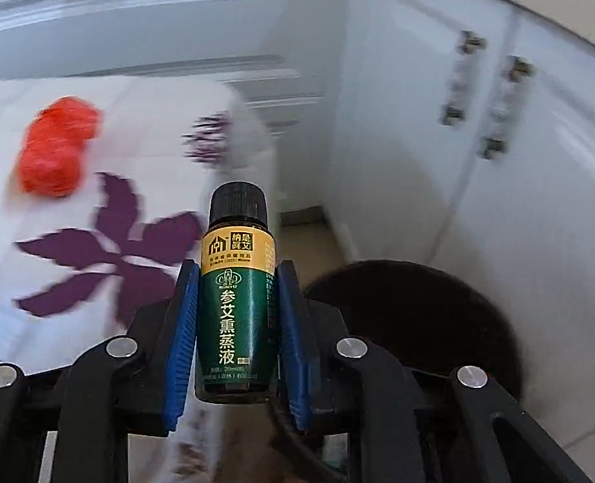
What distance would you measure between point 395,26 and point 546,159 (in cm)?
32.2

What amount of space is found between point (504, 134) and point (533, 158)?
0.145 ft

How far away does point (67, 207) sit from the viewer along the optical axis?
21.9 centimetres

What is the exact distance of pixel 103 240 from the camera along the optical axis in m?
0.20

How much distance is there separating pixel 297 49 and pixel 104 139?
51.5cm

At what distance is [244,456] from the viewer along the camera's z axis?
0.59 metres

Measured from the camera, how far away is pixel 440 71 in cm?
45.3

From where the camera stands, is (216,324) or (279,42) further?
(279,42)

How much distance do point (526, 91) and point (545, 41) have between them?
5.6 centimetres

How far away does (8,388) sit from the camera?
0.06m

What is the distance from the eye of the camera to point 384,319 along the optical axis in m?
0.49

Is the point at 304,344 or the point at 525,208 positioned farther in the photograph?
the point at 525,208

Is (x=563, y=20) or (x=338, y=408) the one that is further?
(x=563, y=20)

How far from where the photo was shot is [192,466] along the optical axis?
0.26m

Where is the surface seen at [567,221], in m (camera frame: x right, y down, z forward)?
(0.261, -0.006, 0.318)

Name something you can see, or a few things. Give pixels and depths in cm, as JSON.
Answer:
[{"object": "black bin", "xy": [431, 320], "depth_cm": 46.8}, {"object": "small dark bottle", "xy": [236, 301], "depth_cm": 10.6}]

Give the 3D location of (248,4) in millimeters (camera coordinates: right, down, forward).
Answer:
(-75, -400, 584)

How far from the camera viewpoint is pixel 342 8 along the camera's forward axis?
0.64 m
